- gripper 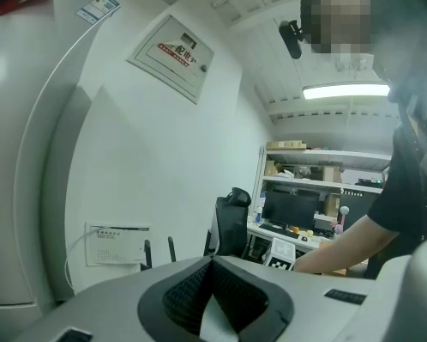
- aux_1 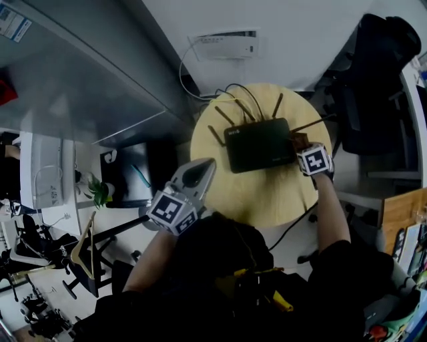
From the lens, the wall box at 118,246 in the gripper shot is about 47.0 centimetres away.
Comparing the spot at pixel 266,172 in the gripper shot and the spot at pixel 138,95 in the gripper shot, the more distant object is the spot at pixel 266,172 in the gripper shot.
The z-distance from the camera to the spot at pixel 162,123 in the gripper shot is 66.0 centimetres.
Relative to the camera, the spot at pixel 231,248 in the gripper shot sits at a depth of 100.6 centimetres.
